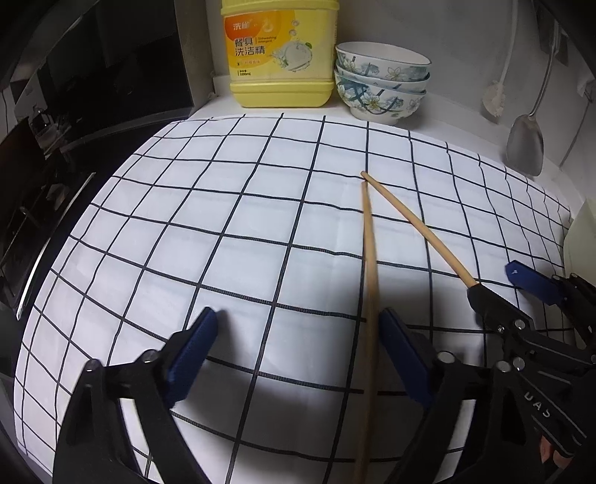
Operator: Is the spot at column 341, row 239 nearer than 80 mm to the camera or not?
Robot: No.
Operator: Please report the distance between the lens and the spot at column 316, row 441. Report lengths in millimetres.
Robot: 80 mm.
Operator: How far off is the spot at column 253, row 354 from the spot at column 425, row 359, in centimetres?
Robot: 8.0 cm.
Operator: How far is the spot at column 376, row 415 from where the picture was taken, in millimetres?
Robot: 86 mm.
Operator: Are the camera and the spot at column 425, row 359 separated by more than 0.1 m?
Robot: No.
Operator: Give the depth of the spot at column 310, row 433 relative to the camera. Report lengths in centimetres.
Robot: 8.2 cm.
